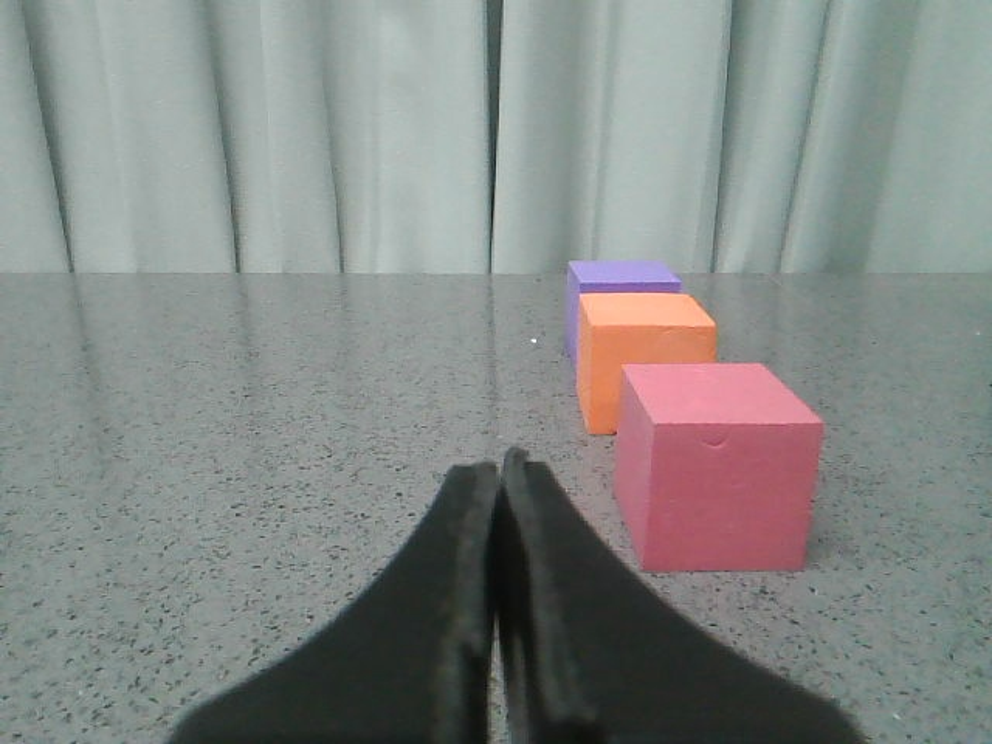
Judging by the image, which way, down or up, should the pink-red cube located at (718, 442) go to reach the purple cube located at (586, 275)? Up.
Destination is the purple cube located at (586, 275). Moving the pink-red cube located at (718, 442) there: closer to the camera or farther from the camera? Farther.
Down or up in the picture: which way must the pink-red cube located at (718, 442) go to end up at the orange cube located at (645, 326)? Up.
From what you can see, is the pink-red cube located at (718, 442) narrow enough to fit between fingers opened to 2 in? No.
